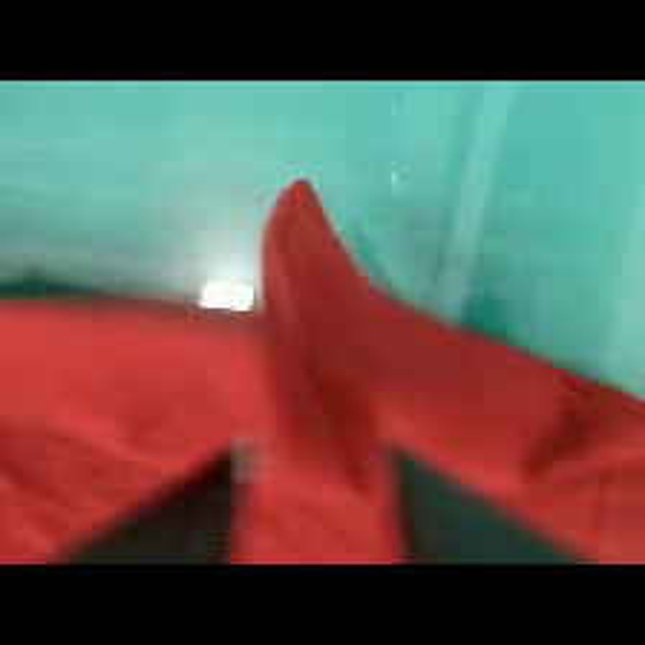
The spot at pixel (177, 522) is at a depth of 12cm.
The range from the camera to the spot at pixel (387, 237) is 30cm.
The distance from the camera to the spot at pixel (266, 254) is 31cm.
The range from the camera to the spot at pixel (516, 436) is 29cm.
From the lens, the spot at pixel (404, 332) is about 29cm away.
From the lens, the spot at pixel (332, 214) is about 30cm away.
